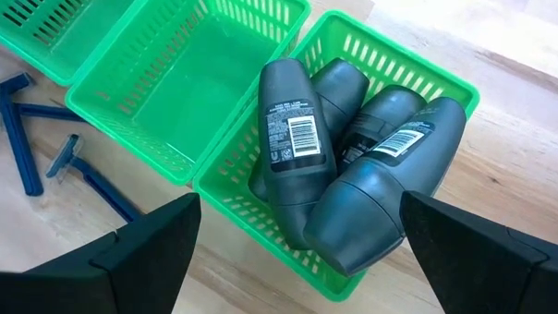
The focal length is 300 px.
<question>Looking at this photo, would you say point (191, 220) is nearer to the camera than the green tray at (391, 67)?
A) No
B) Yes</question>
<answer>B</answer>
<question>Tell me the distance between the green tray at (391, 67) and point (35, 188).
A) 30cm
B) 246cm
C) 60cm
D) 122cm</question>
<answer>A</answer>
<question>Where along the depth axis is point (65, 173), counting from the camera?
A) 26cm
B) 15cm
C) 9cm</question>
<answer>A</answer>
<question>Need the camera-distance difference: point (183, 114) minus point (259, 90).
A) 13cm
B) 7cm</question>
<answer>B</answer>
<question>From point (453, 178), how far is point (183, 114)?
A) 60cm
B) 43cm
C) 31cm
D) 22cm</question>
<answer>D</answer>
